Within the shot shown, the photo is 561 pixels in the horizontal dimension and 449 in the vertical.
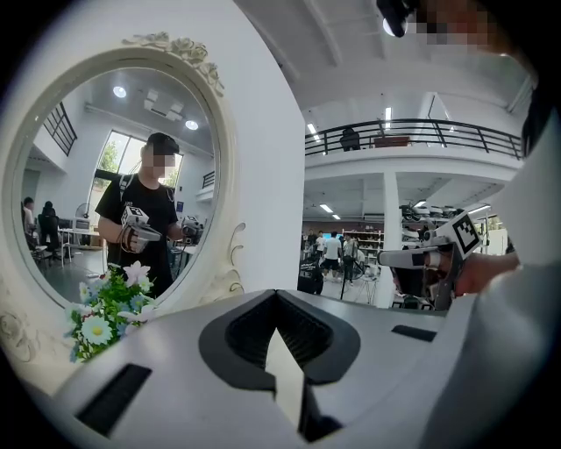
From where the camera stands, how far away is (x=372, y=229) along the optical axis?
4.325m

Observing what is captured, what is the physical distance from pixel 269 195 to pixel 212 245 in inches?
11.02

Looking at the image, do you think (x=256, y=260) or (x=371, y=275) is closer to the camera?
(x=256, y=260)

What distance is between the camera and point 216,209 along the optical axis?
302 mm

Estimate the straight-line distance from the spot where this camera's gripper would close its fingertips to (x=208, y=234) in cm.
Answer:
25.3

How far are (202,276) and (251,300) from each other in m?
0.229

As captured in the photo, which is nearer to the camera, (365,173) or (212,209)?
(212,209)

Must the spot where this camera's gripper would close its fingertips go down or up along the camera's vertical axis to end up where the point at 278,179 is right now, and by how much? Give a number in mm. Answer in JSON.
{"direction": "up", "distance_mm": 245}

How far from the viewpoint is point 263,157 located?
0.440 metres

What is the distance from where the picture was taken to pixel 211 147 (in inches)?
11.67

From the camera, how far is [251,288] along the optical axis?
0.401m

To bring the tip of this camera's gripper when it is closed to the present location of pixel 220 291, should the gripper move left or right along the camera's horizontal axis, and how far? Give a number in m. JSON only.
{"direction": "left", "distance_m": 0.157}

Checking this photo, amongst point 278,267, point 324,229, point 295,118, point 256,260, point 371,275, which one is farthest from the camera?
point 324,229

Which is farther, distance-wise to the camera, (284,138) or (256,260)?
(284,138)

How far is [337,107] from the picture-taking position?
3.116m

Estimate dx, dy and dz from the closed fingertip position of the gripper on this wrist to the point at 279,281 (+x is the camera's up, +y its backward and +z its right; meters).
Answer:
(-0.209, -0.465, -0.007)

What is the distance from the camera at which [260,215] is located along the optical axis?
1.455 feet

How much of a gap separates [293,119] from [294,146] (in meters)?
0.187

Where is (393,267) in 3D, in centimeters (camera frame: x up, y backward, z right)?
(-6.9, -17.0, 18.6)

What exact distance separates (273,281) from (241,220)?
1.048 ft

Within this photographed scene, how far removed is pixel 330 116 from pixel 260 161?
4.942 m

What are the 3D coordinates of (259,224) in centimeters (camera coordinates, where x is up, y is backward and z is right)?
(0.2, -44.0, -6.4)

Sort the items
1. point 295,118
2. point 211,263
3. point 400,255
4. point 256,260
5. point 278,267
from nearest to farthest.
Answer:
point 400,255, point 211,263, point 256,260, point 278,267, point 295,118

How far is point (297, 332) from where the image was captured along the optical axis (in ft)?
0.233

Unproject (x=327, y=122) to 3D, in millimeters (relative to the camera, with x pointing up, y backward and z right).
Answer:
(3593, -3786, 1695)

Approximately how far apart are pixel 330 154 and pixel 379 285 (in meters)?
2.671

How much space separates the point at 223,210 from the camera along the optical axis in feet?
0.982
